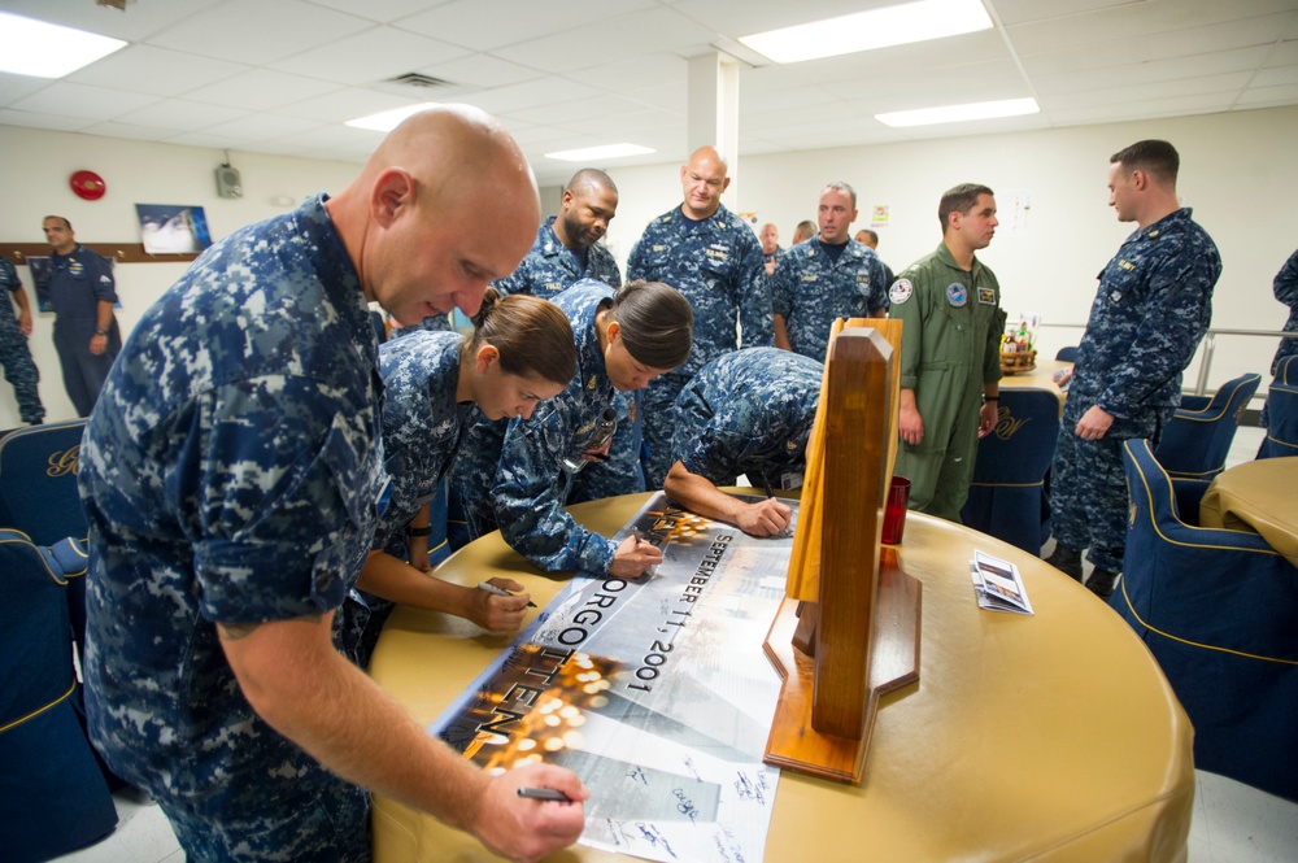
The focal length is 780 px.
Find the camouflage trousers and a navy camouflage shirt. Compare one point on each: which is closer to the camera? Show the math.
Camouflage trousers: at (1089, 497), depth ≈ 299.8 cm
Navy camouflage shirt: at (225, 502), depth ≈ 89.8 cm
Comparison: 89.8 < 299.8
Closer to the camera: navy camouflage shirt
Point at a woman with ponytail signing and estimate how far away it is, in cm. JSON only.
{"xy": [431, 444], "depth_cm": 157.5}
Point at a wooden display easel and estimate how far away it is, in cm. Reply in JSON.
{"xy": [843, 569], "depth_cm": 108.7}
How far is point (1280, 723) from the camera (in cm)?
194.9
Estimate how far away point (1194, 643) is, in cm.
201.1
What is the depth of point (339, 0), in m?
3.368
